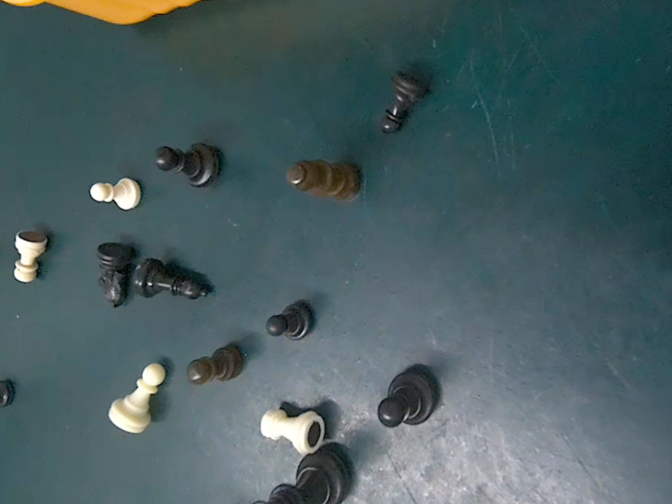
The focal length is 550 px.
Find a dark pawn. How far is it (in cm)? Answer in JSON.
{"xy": [197, 163], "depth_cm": 28.1}
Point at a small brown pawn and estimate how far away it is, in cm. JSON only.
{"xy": [318, 177], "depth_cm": 23.3}
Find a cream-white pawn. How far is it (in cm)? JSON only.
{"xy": [132, 409], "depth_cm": 29.6}
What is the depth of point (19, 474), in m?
0.354
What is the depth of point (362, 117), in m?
0.257
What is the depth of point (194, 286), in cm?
28.9
